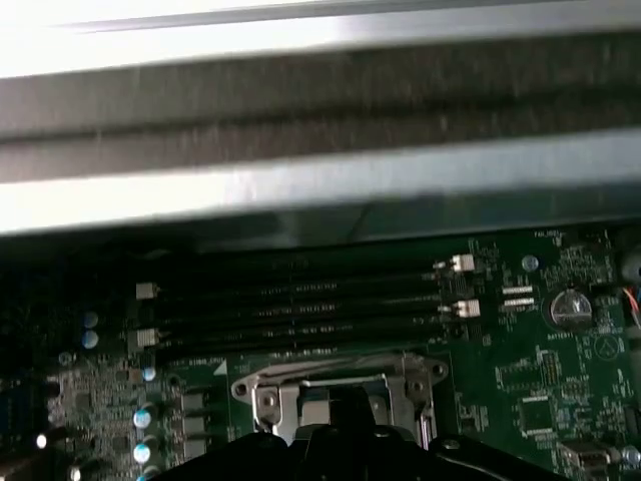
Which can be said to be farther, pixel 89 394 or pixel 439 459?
pixel 89 394

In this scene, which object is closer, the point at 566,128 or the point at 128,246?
the point at 566,128

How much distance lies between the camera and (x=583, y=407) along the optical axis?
189 millimetres

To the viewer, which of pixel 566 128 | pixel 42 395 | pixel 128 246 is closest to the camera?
pixel 566 128

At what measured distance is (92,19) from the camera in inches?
8.81

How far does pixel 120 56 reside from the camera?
1.84 inches

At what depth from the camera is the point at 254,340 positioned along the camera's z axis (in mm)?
188

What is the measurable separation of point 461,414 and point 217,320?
4.90 inches

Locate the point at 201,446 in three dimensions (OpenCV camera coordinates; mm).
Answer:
(-54, 91, 179)

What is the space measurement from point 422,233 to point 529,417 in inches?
4.01

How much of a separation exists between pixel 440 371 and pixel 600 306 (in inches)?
3.45

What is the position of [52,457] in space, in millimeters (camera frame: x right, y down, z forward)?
(-125, 98, 182)

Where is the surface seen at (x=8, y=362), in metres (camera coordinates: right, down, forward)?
(-0.143, 0.053, 0.179)

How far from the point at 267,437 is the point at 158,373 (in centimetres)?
10.4

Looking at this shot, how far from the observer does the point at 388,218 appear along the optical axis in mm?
141

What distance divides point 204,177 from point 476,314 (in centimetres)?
15.9

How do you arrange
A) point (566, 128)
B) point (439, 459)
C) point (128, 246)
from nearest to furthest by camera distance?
point (566, 128) < point (439, 459) < point (128, 246)

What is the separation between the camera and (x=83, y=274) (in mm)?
191

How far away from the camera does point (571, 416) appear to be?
0.619ft

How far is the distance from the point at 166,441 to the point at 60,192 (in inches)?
6.85

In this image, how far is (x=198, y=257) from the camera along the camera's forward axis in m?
0.188

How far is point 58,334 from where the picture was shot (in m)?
0.189

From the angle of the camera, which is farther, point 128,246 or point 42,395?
point 42,395
